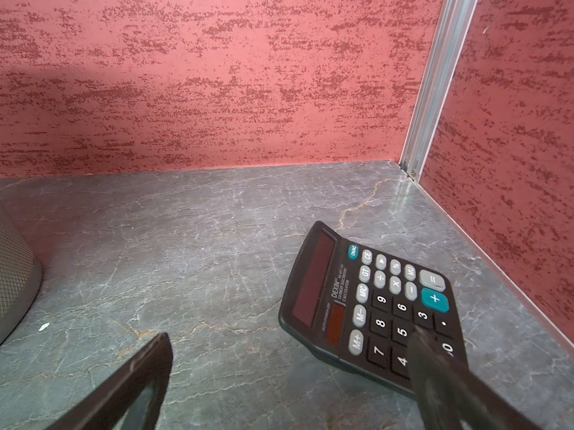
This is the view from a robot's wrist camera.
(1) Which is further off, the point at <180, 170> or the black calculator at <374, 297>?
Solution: The point at <180, 170> lies farther out.
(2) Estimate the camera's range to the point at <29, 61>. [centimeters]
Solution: Roughly 35.3 cm from the viewpoint.
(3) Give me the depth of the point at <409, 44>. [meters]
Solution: That's 0.387 m.
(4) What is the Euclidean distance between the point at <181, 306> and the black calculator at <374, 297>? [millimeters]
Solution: roughly 181 mm
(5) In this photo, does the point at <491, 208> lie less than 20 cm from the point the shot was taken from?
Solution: Nope
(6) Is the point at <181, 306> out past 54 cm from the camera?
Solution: Nope
